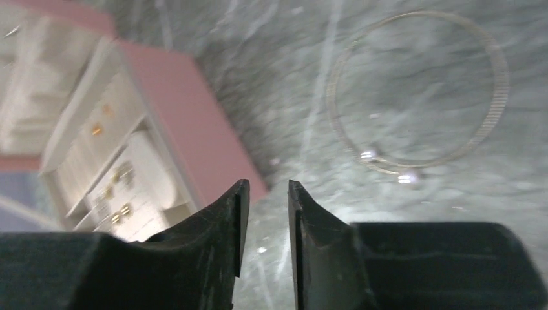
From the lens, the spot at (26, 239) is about 3.4cm away.
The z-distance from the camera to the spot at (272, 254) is 27.9cm.
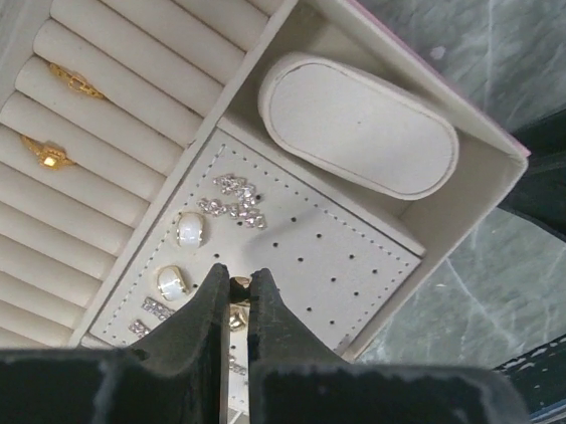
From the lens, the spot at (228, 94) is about 14.3cm away.
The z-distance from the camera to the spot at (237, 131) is 14.9cm.
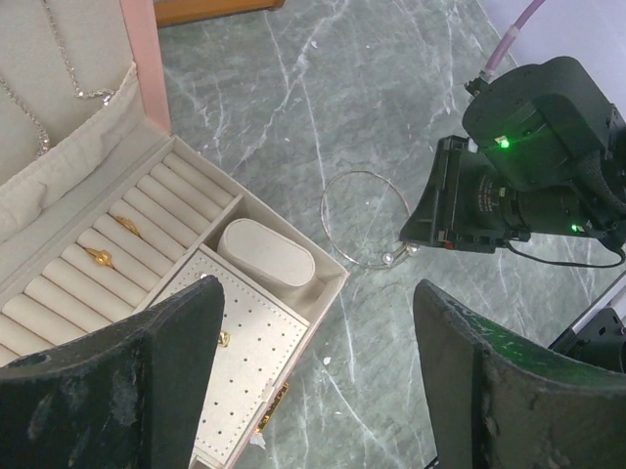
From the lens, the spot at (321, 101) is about 48.0cm away.
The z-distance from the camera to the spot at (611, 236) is 26.8cm.
